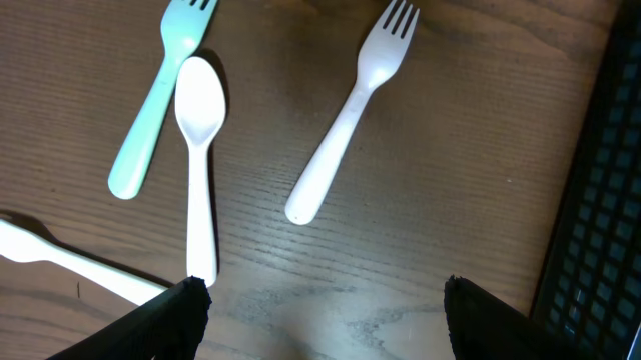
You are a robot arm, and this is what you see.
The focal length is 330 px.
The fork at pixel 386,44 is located 0.16 m from the end effector's fingertips.
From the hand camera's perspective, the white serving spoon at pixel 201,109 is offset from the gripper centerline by 0.02 m up.
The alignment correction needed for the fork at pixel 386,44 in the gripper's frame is 0.04 m right and 0.06 m up.
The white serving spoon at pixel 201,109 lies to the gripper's left.
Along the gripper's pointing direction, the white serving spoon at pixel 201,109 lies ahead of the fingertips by 0.14 m.
